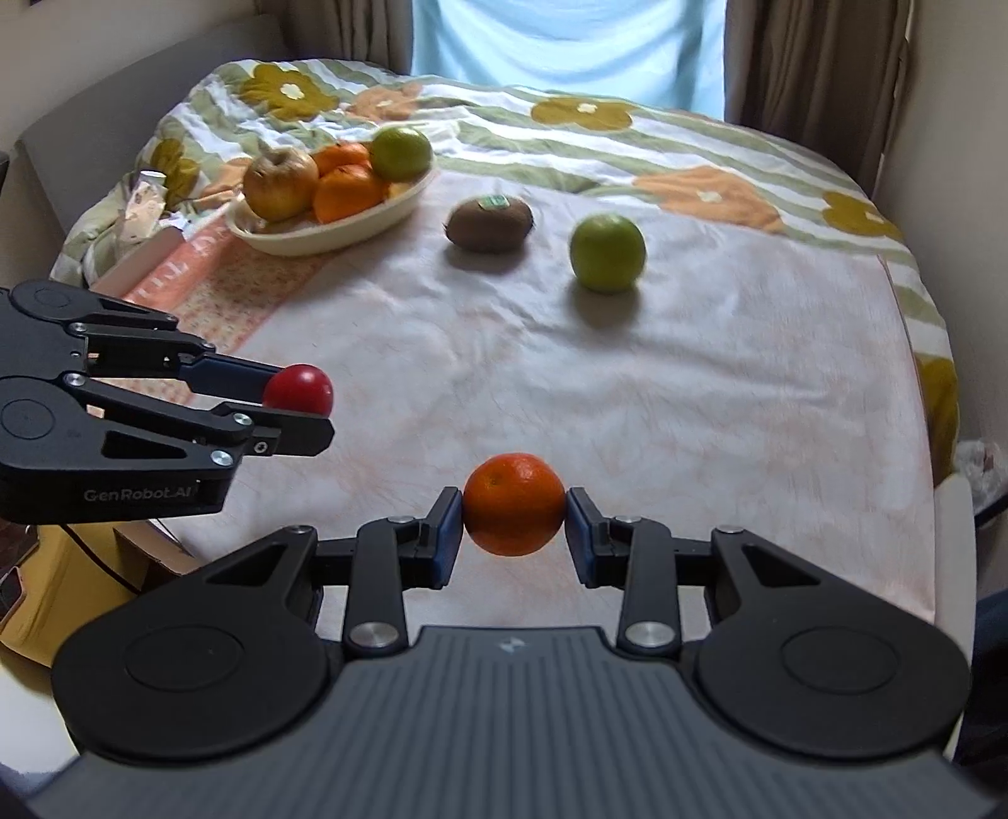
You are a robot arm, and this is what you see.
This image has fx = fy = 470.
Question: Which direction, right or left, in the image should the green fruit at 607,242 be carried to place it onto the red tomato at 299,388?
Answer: left

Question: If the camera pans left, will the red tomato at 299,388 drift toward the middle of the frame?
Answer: yes

